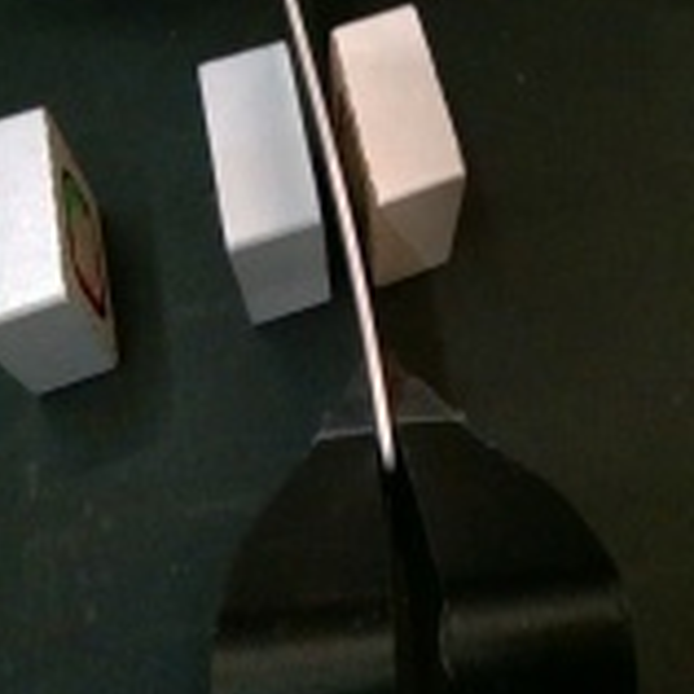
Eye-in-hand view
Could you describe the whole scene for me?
Three pale rectangular blocks sit on a dark greenish-black surface, with the one at the left cut off by the edge of the photo and showing a coloured picture on its side. A black gripper reaches in from the bottom, and a thin light rod runs up from it between the other two blocks. The image is somewhat blurry and dimly lit.
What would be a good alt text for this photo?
A black gripper and a thin pale rod point toward pale rectangular blocks on a dark surface.
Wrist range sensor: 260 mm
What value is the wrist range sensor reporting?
260 mm
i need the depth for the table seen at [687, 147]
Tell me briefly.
Maybe 0.150 m.
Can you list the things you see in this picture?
Three pale blocks, a thin rod, a black gripper, a dark surface
